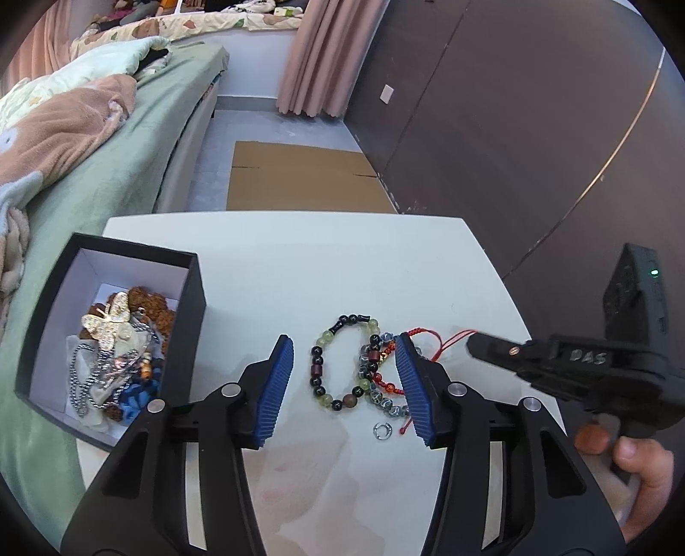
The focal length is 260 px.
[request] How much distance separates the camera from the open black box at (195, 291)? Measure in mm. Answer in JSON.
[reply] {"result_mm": 138}
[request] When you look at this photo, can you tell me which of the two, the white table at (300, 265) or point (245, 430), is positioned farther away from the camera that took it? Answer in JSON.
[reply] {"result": "white table at (300, 265)"}
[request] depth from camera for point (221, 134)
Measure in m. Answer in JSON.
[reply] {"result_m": 1.110}
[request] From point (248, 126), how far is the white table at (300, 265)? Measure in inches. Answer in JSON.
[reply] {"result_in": 54.3}
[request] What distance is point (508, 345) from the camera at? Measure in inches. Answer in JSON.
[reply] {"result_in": 5.8}
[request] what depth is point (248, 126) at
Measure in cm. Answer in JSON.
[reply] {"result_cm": 122.8}
